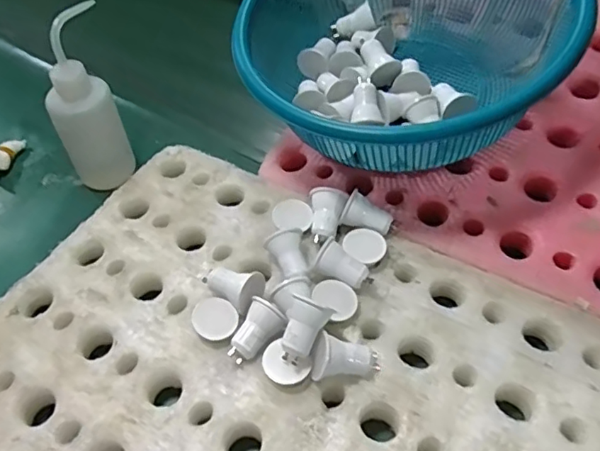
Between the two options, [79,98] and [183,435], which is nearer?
[183,435]

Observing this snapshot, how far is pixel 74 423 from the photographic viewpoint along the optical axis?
0.384 metres

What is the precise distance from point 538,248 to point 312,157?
213 millimetres

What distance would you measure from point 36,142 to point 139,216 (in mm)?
214

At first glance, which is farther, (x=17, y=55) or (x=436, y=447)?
(x=17, y=55)

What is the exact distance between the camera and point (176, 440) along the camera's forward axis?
0.378 m

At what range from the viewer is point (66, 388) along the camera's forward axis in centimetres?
40.0

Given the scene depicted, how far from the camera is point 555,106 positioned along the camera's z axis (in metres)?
0.531

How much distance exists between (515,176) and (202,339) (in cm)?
30.3

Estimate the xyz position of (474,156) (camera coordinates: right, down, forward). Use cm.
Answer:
(15.7, -6.3, 51.3)

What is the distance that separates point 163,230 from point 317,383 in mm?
199

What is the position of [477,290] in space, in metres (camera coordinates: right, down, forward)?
(0.138, 0.051, 0.446)

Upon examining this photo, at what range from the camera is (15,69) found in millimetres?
700

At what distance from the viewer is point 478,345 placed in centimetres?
41.6

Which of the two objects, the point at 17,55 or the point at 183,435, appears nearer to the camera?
the point at 183,435

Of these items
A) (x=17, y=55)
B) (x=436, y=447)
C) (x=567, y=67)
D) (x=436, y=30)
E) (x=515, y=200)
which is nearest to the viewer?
(x=436, y=447)

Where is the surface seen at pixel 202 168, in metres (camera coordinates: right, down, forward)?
(-0.097, -0.057, 0.541)

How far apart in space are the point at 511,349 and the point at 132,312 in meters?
0.289

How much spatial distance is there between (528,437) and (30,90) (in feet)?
2.196

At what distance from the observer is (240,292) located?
0.418m

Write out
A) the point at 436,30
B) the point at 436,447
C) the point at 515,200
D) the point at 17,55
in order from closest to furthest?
the point at 436,447 < the point at 515,200 < the point at 436,30 < the point at 17,55

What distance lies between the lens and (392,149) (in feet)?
1.569

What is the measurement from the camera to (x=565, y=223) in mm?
470
